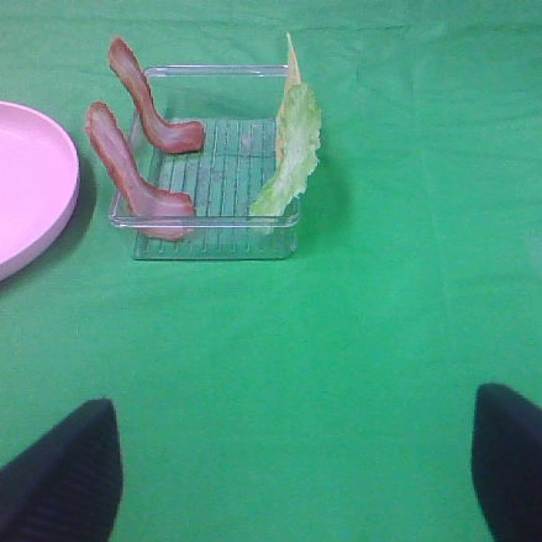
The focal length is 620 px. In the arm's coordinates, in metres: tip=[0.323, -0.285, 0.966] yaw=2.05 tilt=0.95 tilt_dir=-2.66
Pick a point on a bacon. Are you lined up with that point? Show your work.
Bacon: pixel (184, 136)
Spot straight below the gripper: below the picture
Offset right in the picture ~ -0.081 m
Offset up in the picture ~ 0.353 m
Picture right, in the arm's axes = (cos(yaw), sin(yaw)) = (cos(2.05), sin(2.05)) = (-0.461, 0.887)
Picture up, in the arm's axes = (-sin(yaw), cos(yaw)) = (-0.887, -0.461)
Move = offset right * picture right + offset up * picture up = -0.081 * (-0.461, 0.887) + 0.353 * (-0.887, -0.461) = (-0.276, -0.235) m
New position = tip + move = (0.323, -0.285) + (-0.276, -0.235) = (0.047, -0.520) m
Distance to move = sqrt((-0.276)**2 + (-0.235)**2) = 0.362 m
Lined up (within 0.02 m)? 0.362 >= 0.02, so no
